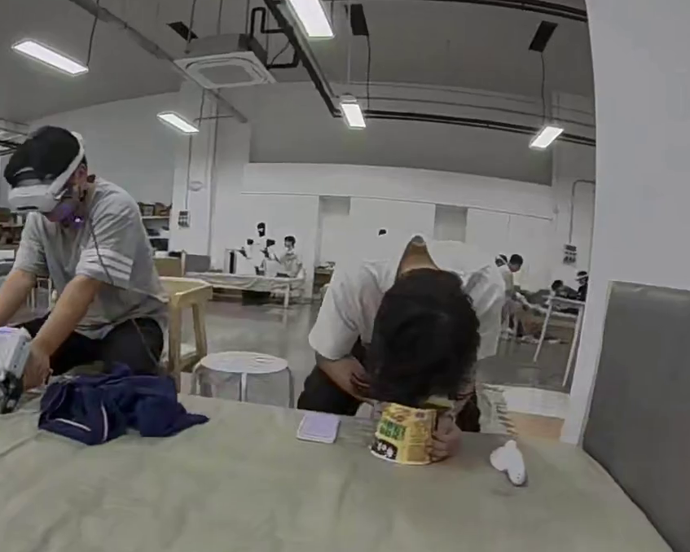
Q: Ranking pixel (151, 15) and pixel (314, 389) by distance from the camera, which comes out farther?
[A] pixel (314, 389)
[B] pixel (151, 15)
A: B
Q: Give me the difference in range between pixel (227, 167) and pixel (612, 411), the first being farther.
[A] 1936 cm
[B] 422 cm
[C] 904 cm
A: C
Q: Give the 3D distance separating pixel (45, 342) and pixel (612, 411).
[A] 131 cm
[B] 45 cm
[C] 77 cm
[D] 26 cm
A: A
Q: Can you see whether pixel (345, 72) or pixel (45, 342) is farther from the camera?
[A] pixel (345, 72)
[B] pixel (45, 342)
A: A
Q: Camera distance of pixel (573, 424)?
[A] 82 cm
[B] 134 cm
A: B
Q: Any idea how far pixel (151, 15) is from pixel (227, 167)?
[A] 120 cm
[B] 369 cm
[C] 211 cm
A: B
